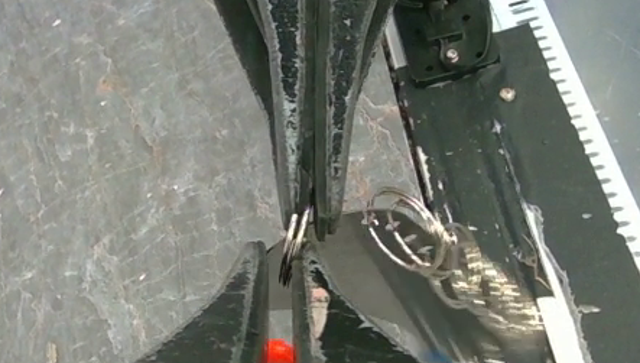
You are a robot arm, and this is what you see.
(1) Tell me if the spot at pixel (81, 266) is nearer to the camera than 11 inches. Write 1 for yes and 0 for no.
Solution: 0
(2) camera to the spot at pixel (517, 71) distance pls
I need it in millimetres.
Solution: around 485 millimetres
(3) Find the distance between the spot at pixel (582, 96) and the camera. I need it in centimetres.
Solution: around 46.4 centimetres
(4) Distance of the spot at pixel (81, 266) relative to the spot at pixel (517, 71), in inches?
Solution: around 14.9 inches
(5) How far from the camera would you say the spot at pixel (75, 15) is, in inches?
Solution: around 25.7 inches
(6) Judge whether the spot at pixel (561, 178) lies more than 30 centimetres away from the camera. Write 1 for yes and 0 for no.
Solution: 1
